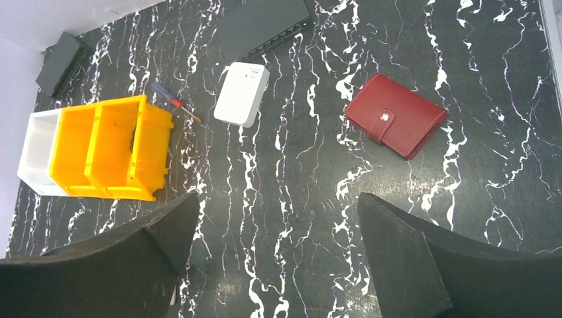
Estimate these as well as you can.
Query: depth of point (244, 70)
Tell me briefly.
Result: About 481 mm.
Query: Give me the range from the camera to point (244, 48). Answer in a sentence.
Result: Point (244, 48) sits about 492 mm away.
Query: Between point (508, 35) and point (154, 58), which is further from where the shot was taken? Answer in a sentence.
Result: I'd go with point (154, 58).
